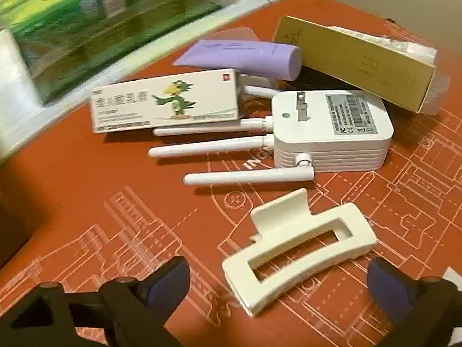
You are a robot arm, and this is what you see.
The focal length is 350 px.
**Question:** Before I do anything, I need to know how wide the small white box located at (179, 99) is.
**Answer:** That'd be about 39 millimetres.

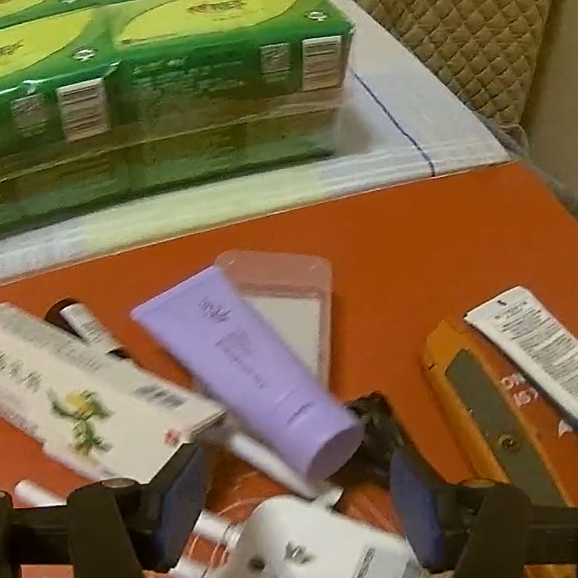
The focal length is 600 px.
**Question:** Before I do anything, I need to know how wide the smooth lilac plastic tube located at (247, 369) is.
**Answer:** That'd be about 33 millimetres.

